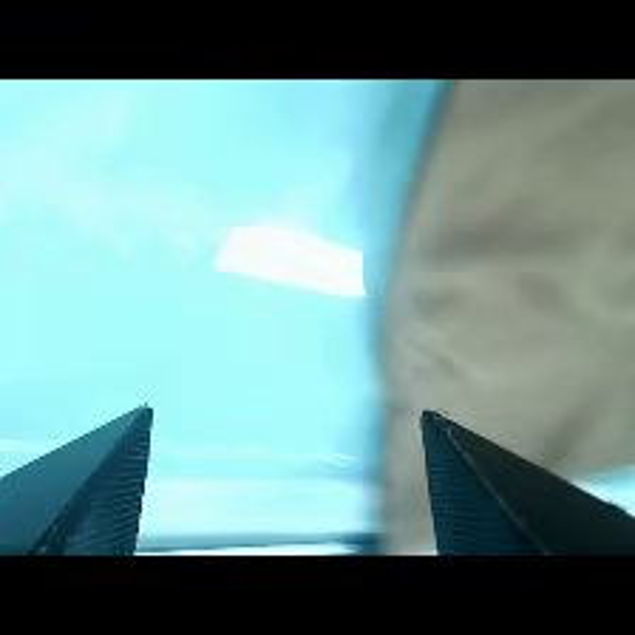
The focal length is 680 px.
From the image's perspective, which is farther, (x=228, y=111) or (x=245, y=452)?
(x=245, y=452)

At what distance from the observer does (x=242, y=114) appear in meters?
0.197

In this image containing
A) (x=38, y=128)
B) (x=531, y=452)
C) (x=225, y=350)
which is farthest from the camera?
(x=531, y=452)

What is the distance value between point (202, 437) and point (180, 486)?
0.117ft

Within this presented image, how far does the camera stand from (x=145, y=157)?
198 mm

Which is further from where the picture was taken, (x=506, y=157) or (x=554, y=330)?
(x=554, y=330)

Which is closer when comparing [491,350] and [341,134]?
[341,134]

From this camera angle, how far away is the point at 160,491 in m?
0.312

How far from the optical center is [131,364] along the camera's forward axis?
0.252 metres

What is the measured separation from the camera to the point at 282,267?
23.8 centimetres

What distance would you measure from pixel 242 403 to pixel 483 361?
10.7cm

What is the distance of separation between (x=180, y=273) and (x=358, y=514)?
20.9cm

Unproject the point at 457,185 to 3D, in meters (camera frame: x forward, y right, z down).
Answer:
(0.223, 0.053, -0.047)

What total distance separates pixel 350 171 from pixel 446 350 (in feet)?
0.342

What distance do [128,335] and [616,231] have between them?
0.614ft

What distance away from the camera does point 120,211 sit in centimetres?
20.8

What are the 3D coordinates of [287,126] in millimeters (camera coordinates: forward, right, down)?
(202, -2, -60)

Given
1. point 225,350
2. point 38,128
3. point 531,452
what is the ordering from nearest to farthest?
point 38,128 < point 225,350 < point 531,452

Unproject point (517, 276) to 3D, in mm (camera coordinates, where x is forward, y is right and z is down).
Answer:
(264, 86, -20)

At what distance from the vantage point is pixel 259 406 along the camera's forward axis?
0.944 feet

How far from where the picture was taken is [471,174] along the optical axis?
0.724 feet

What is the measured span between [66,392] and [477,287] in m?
0.161

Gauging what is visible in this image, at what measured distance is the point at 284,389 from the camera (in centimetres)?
28.5
